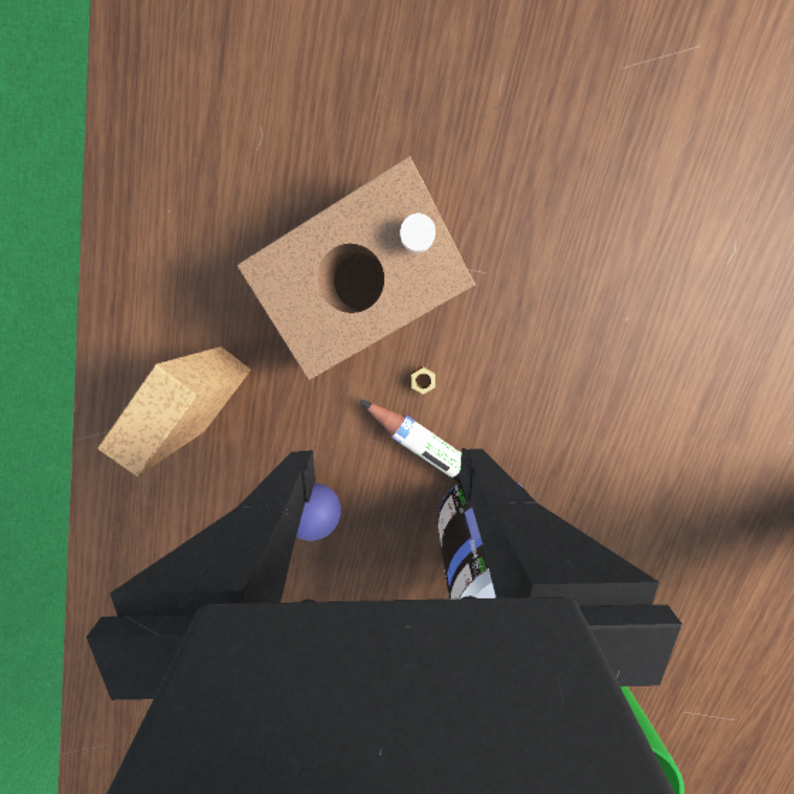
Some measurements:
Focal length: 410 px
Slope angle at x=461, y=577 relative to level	90°
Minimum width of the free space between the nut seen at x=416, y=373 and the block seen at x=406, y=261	34 millimetres
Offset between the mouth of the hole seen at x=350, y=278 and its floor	55 millimetres
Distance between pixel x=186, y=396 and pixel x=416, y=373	141 millimetres
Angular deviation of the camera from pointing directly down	14°
